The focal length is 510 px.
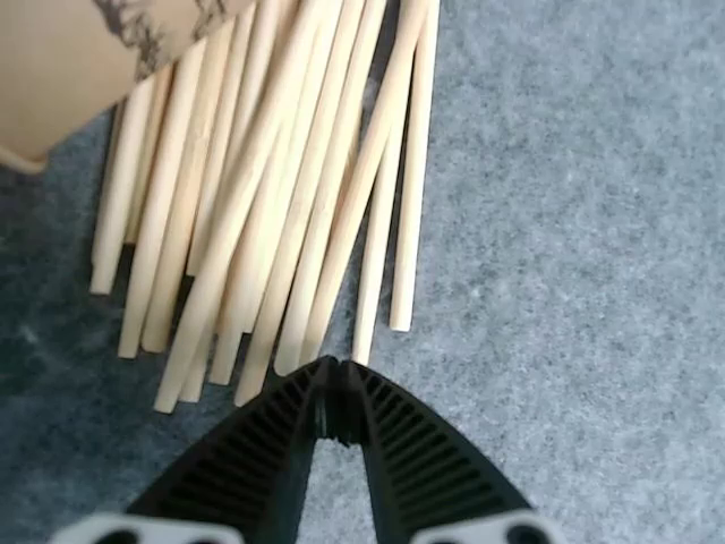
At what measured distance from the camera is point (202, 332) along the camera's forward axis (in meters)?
0.125

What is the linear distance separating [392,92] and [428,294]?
0.058 m

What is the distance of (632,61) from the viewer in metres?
0.172

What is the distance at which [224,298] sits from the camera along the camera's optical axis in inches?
5.15

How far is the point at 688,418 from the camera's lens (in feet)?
0.550

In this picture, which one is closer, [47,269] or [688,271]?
[47,269]

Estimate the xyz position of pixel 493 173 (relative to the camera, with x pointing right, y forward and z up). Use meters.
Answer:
(0.035, 0.155, 0.030)

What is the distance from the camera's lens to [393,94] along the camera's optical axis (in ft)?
0.478

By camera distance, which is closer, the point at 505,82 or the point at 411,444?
the point at 411,444

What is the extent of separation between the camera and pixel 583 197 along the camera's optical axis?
16.3 cm

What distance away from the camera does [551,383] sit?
15.5cm

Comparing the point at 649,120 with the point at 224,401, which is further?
the point at 649,120

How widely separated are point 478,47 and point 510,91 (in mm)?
16

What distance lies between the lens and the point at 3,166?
0.120 meters

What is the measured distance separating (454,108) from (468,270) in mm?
49

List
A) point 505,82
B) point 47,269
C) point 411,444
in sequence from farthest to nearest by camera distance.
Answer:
point 505,82 → point 47,269 → point 411,444

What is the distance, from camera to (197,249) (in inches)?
5.08

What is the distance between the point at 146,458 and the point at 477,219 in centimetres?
10.9

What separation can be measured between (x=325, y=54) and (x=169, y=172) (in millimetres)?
54

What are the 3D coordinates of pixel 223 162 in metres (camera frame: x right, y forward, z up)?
(-0.040, 0.133, 0.028)

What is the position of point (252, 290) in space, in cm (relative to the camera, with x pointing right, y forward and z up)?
(-3.2, 13.0, -0.5)

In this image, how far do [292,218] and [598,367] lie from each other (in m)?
0.105

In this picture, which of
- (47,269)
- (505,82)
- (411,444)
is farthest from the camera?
(505,82)
